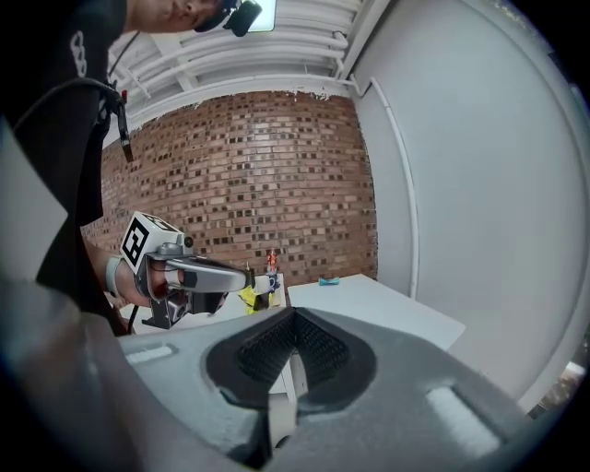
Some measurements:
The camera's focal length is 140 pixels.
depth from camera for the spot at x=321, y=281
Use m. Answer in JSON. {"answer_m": 0.918}
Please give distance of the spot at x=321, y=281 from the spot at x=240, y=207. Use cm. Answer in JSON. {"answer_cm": 77.8}
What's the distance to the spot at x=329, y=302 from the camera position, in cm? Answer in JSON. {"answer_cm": 69.3}
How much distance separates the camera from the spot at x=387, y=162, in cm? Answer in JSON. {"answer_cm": 88.6}
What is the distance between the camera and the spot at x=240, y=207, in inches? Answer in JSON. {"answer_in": 38.2}
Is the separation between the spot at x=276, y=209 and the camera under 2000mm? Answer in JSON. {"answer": true}
